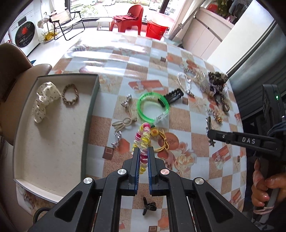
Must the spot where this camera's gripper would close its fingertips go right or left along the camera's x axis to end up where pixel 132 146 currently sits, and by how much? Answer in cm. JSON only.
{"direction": "left", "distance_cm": 2.5}

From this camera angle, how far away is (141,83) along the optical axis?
0.288 metres

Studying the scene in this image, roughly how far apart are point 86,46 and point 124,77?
0.228 metres

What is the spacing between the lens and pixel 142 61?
0.323 metres

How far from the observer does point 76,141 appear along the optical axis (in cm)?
19.4

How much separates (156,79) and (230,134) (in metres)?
0.246

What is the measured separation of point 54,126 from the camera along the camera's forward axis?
7.39 inches

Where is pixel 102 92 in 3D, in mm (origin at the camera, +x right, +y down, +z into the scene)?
(-103, -72, 251)

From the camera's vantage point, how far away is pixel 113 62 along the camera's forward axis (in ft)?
0.968

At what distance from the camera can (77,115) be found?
213mm

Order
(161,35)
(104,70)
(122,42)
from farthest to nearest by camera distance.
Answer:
(161,35), (122,42), (104,70)

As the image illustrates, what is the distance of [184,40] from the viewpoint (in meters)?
1.330

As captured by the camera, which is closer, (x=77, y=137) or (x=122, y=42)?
(x=77, y=137)

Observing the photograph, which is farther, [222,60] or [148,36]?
[148,36]

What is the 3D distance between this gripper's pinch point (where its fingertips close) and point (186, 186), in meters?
0.076

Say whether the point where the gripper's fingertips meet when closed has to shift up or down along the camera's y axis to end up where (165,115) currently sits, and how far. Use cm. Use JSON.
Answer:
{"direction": "up", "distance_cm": 5.0}

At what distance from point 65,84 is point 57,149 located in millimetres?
168

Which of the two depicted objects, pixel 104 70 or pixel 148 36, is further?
pixel 148 36

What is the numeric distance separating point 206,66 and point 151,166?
52.6 cm

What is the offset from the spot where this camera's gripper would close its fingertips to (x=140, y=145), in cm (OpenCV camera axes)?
(-0.4, -0.6, 0.6)

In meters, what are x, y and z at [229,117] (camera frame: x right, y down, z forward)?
(0.334, -0.019, 0.340)

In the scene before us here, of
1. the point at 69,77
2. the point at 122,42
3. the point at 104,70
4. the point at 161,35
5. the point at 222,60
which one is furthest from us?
the point at 161,35

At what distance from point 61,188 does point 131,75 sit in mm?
333

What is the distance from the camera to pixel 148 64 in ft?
1.060

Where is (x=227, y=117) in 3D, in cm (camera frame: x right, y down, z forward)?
(32.0, -1.7, 33.5)

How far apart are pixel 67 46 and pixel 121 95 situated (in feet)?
1.184

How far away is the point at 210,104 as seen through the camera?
329 mm
